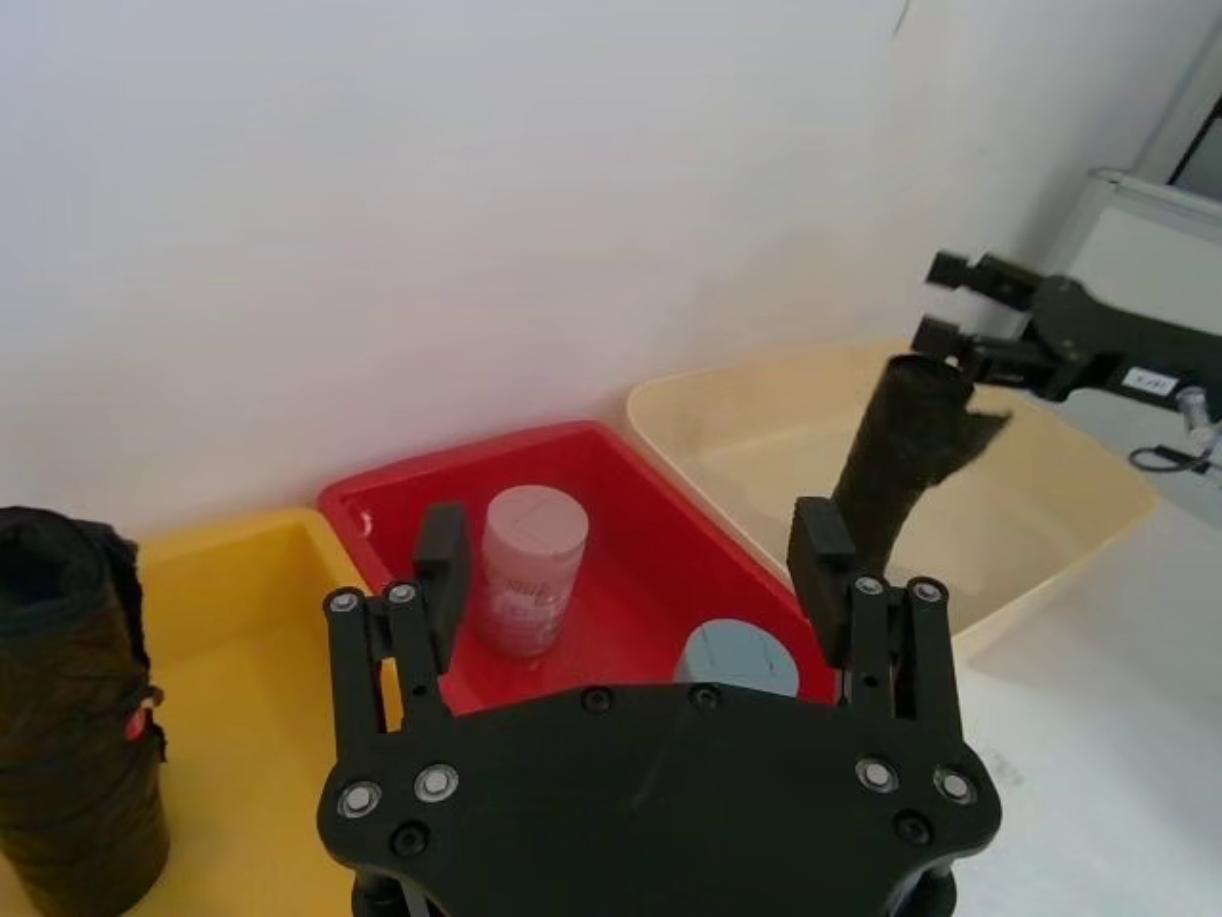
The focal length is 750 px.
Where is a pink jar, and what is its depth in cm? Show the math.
Pixel: (537, 530)
Opposite edges: (518, 656), (542, 486)
Apparent span = sqrt((542 - 518)**2 + (656 - 486)**2) = 172 px
Actual span ~ 9.3 cm
Distance = focal length * actual span / apparent span = 750 * 9.3 / 172 = 40.6 cm
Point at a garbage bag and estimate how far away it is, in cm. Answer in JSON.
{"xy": [83, 744], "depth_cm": 20.3}
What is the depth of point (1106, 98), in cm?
82.9
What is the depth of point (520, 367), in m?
0.43
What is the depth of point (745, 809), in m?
0.10
